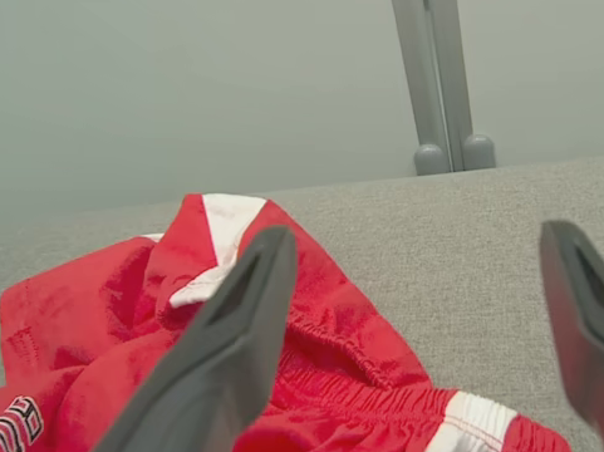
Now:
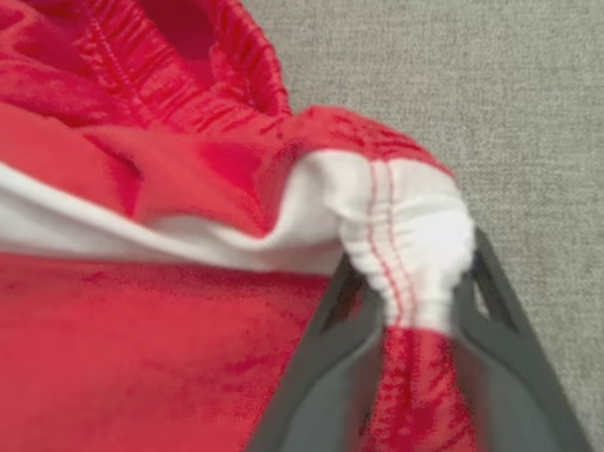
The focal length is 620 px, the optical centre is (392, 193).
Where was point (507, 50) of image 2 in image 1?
[551, 327]
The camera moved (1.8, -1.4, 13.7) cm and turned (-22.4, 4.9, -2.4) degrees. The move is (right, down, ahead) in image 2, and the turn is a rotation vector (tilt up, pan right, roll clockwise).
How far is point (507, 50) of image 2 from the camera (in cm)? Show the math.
Match in image 1: (551, 327)
Lens distortion: small
Without the rotation = (551, 327) rotated by (22.4, -4.9, 2.4) degrees = (493, 86)
Shift in y = 86 - 50 = 36 px
Pixels from centre = 86 - 193 = -107 px
Depth = (focal length * move down - pixels from centre * move ahead) / shift = (620 * (-1.4) - (-107) * 13.7) / 36 = (-868 - (-1465.9)) / 36 = 597.9 / 36 = 16.6 cm
